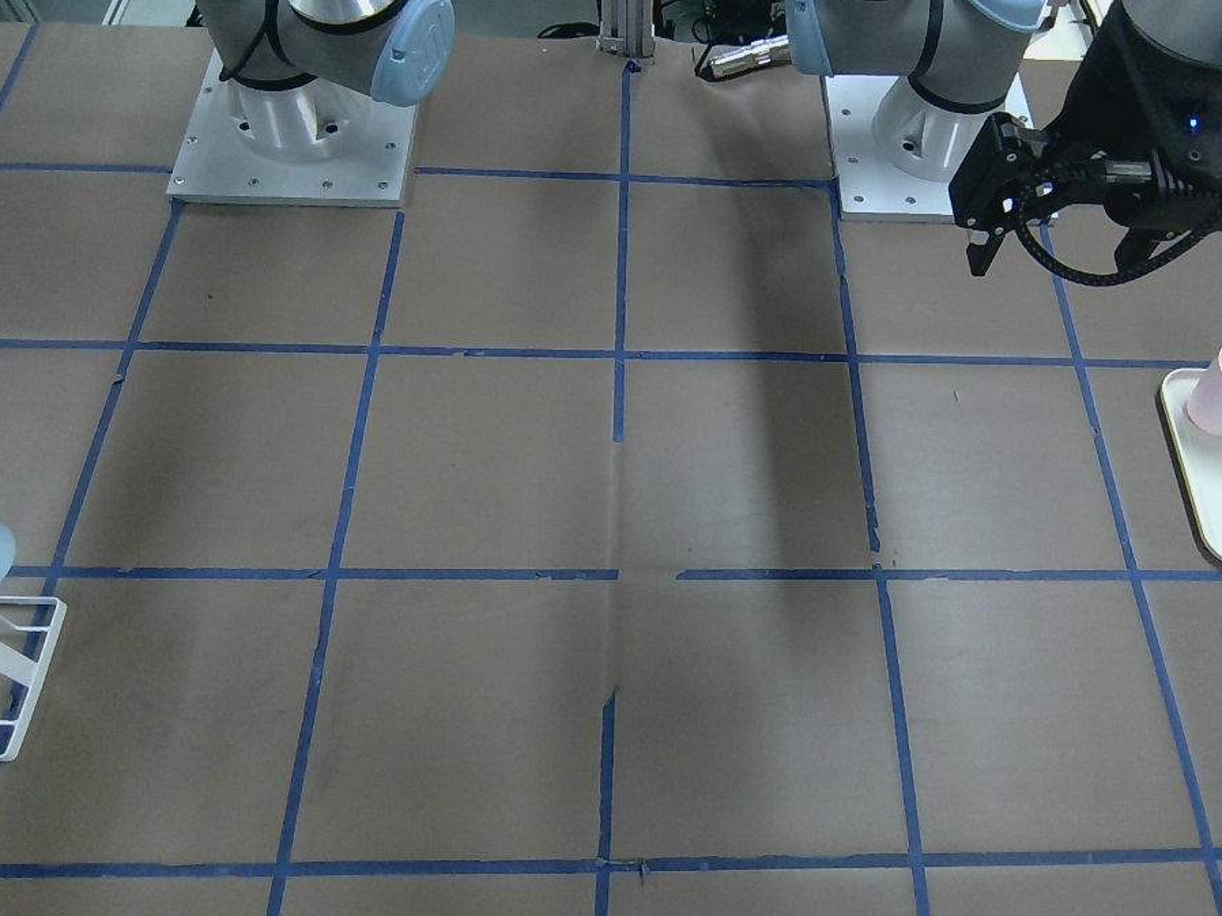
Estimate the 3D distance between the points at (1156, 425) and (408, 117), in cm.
88.9
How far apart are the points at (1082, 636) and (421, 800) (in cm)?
57.9
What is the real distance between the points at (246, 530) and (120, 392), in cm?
20.9
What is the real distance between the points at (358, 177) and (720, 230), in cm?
40.6
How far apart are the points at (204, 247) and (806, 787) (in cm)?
82.4
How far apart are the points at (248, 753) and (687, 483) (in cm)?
43.4
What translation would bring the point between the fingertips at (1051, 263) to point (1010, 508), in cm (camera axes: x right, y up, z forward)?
8.8, -17.4, 33.4
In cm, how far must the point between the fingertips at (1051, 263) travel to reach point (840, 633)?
39.2
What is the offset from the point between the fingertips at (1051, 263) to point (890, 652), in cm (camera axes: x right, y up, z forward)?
-4.2, -29.4, 26.0
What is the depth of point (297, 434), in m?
0.907
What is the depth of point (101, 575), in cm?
83.1
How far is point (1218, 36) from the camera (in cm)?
39.2
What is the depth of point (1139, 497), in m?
0.911
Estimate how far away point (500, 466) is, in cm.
90.4
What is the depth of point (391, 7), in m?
0.856
